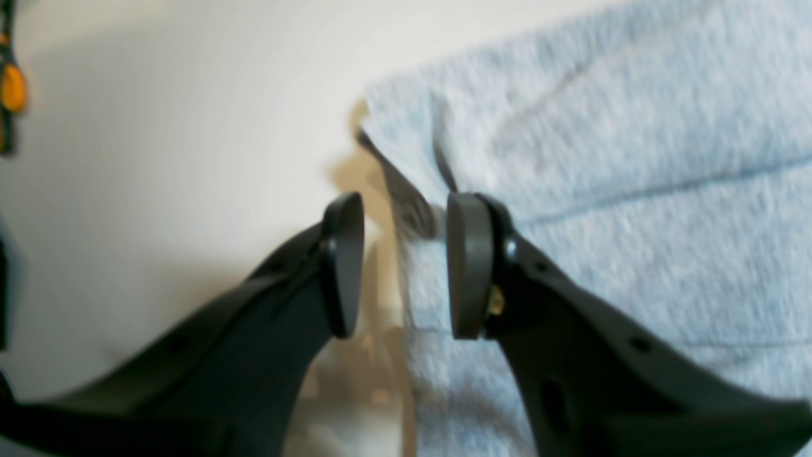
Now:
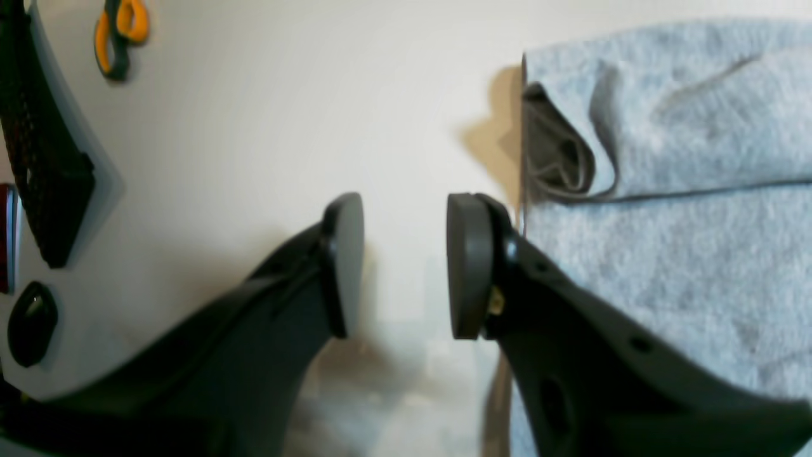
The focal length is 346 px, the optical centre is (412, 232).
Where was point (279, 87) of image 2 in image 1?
[160, 135]
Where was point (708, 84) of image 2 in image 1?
[534, 109]
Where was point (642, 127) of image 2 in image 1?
[478, 161]
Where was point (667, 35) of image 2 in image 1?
[498, 55]
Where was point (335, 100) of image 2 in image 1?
[215, 144]
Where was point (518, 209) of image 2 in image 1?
[397, 245]
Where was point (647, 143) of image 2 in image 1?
[482, 180]
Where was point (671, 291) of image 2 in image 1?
hidden
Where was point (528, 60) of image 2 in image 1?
[368, 97]
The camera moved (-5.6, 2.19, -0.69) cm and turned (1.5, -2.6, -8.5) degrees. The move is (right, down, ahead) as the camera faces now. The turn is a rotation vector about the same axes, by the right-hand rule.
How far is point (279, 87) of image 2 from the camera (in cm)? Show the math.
In image 1: (160, 135)
Lens distortion: small
Without the rotation = (160, 135) rotated by (-1.5, 2.6, 8.5) degrees = (201, 114)
Disparity in x = 201 - 279 = -78 px
Pixels from centre = 201 - 412 = -211 px
Depth = (focal length * move right - pixels from centre * move ahead) / disparity = (346 * (-5.6) - (-211) * (-0.69)) / (-78) = (-1937.6 - 145.59) / (-78) = -2083.19 / (-78) = 26.7 cm
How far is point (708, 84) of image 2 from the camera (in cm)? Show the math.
In image 1: (534, 109)
Lens distortion: small
Without the rotation = (534, 109) rotated by (-1.5, 2.6, 8.5) degrees = (567, 138)
Disparity in x = 567 - 708 = -141 px
Pixels from centre = 567 - 412 = 155 px
Depth = (focal length * move right - pixels from centre * move ahead) / disparity = (346 * (-5.6) - 155 * (-0.69)) / (-141) = (-1937.6 - (-106.95)) / (-141) = -1830.65 / (-141) = 13.0 cm
